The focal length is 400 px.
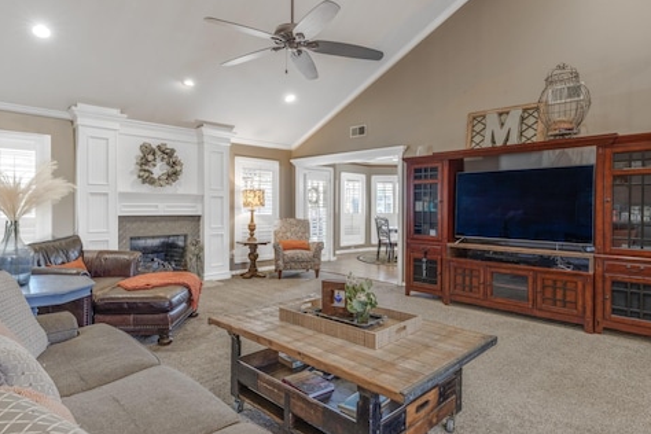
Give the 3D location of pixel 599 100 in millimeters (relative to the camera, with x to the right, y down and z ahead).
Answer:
(2892, -1223, 4302)

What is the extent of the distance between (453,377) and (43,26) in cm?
477

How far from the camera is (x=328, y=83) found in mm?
6233

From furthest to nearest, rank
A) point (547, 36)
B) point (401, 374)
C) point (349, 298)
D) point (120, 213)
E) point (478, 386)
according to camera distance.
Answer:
point (120, 213) → point (547, 36) → point (478, 386) → point (349, 298) → point (401, 374)

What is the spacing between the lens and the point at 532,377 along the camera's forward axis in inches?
113

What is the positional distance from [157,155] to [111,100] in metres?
0.98

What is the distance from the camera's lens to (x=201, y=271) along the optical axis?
21.0 ft

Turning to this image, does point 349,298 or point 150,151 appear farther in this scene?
point 150,151

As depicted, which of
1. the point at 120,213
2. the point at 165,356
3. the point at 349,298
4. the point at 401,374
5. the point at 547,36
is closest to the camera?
the point at 401,374

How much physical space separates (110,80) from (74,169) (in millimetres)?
1271

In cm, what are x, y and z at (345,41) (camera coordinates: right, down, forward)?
(27, -237, 550)

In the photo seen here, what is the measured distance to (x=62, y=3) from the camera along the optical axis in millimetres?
3811

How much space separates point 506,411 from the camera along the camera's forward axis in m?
2.38

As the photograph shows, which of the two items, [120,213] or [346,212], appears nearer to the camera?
[120,213]

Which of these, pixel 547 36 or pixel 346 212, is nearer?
pixel 547 36

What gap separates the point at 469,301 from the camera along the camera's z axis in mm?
4782

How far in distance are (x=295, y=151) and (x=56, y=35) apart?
14.2ft

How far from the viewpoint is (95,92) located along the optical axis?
5059 millimetres

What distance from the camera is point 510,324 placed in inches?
164

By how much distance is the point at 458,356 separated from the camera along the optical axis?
6.08ft

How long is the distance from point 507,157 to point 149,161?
485 centimetres

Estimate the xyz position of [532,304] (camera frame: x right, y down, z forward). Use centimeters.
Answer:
(220, 93, 429)

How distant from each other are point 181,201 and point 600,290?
5531mm
